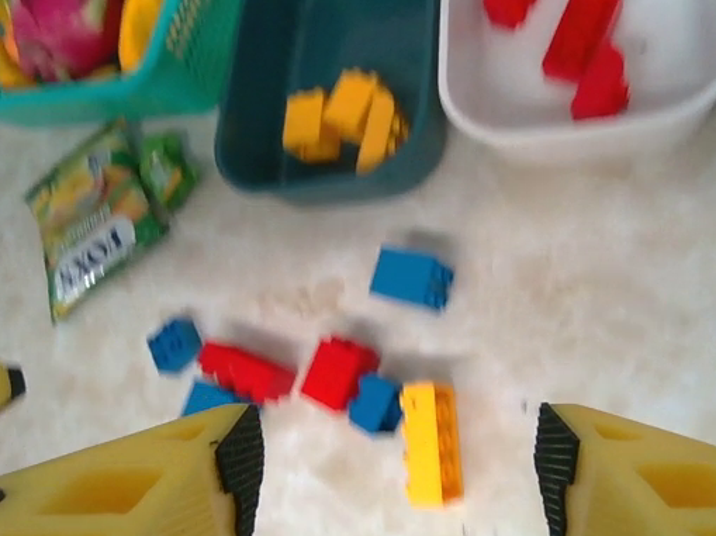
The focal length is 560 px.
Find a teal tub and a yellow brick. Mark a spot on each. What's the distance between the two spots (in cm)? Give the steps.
Teal tub: at (315, 20), depth ≈ 48.7 cm
Yellow brick: at (431, 442), depth ≈ 30.3 cm
Difference across the image ≈ 31.3 cm
Depth difference = 48.7 − 30.3 = 18.4 cm
Total distance = √(difference across the image² + depth difference²) = √(31.3² + 18.4²) = 36.3 cm
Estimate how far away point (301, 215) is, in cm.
42.9
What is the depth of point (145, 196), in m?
0.48
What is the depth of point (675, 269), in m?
0.31
